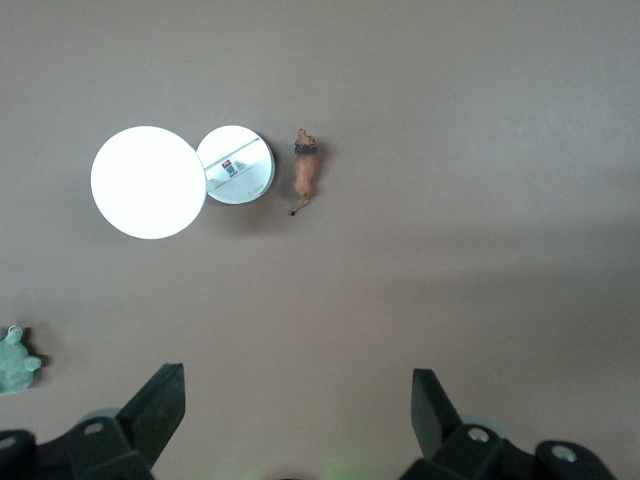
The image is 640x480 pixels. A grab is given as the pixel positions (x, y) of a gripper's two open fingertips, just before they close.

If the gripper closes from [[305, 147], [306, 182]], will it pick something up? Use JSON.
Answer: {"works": false, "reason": "too_narrow"}

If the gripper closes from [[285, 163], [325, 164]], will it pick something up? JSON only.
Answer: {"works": true}

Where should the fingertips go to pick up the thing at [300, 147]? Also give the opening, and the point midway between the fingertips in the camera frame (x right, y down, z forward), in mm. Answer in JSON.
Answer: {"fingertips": [[288, 163], [322, 167]], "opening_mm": 51, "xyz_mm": [-26, -116, 573]}

